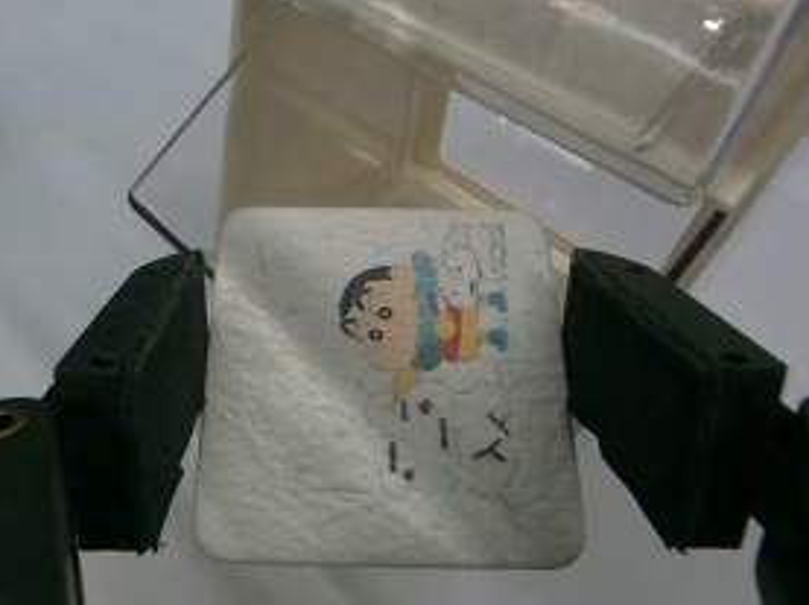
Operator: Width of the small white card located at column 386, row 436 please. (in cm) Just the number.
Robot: 4.9
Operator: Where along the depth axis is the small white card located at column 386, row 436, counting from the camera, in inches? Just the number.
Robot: 3.3
